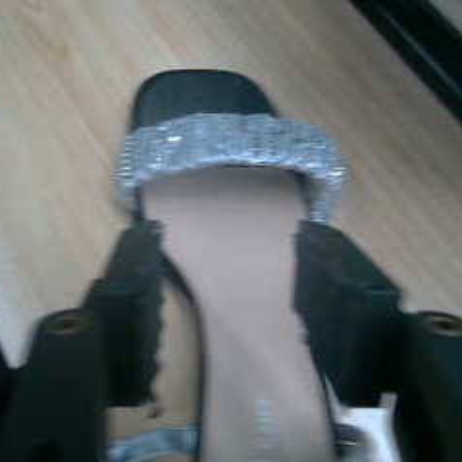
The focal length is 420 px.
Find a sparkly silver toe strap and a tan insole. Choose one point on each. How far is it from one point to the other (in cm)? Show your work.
Sparkly silver toe strap: at (195, 141), depth ≈ 17.8 cm
Tan insole: at (230, 210), depth ≈ 21.0 cm
Offset across the image ≈ 3.3 cm
Depth offset = 21.0 − 17.8 = 3.2 cm
Total distance = √(offset across the image² + depth offset²) = √(3.3² + 3.2²) = 4.6 cm
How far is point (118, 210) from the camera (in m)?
0.21
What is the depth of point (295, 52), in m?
0.24
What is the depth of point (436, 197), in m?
0.21
